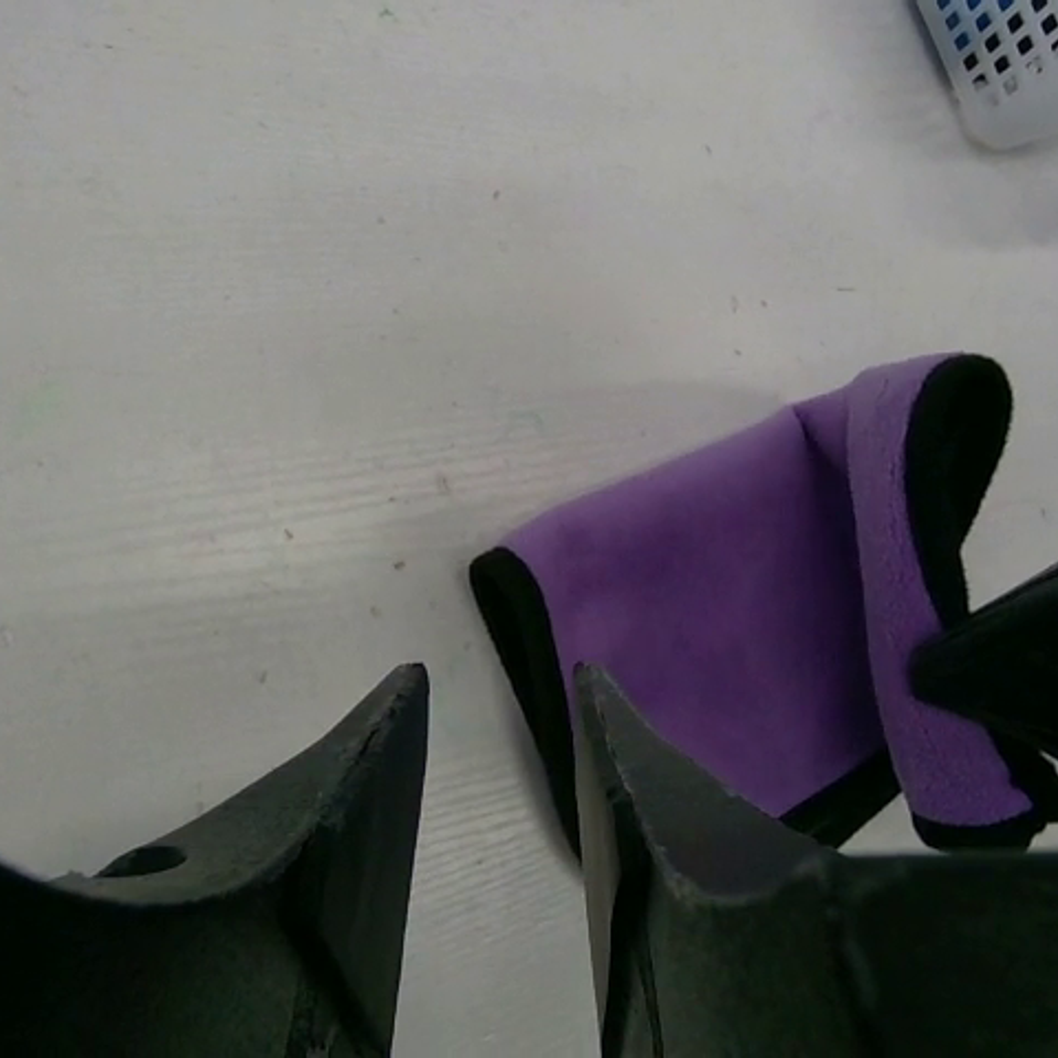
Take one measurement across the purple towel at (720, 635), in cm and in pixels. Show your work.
Real size ≈ 12.5 cm
Endpoints: (506, 665), (967, 602)
Apparent size = √((967 − 506)² + (665 − 602)²) = 465 px
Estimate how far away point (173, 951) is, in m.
0.04
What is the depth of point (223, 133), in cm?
25.5
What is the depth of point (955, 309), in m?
0.39
